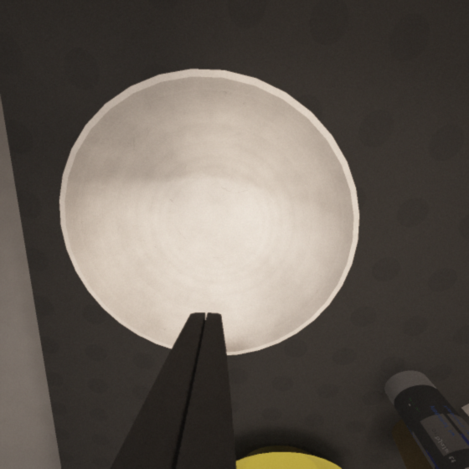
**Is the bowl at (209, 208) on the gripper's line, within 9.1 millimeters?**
No.

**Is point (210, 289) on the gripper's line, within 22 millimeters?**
No.

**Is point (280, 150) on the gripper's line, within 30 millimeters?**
No.

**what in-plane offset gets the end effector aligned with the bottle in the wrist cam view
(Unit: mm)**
181 millimeters to the right, 157 millimeters down.

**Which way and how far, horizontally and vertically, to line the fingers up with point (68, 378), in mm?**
182 millimeters to the left, 182 millimeters down.

